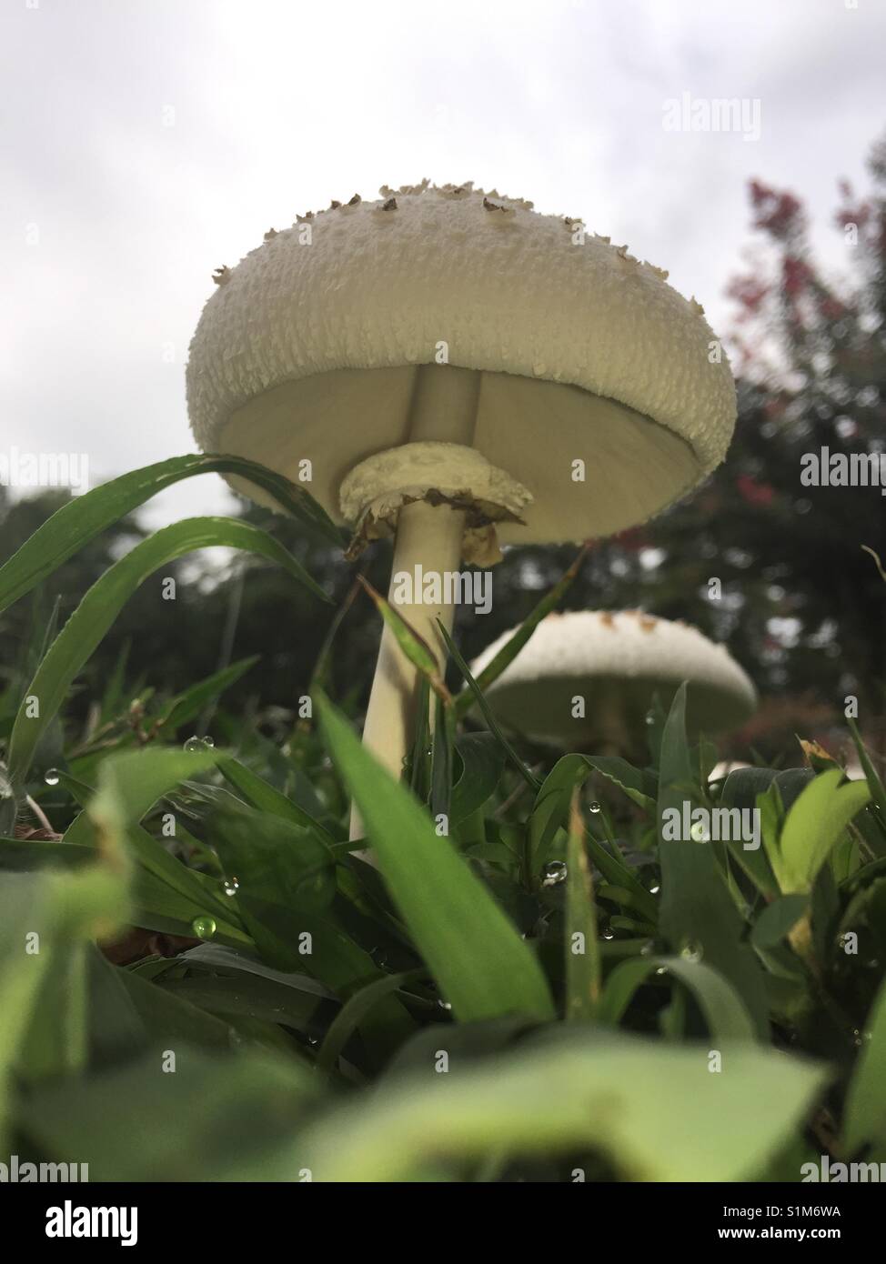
The z-distance from the camera to the mushroom stem at [430, 554] is 30.9 cm.
The z-distance from the camera to the grass blade at [438, 894] is 15.2 cm.
The z-distance from the camera to the point at [345, 228] is 26.6 cm.
The z-distance from the camera to the point at [323, 228] is 26.8 cm.
The z-distance from the camera to the point at [367, 1042] is 18.3 cm.
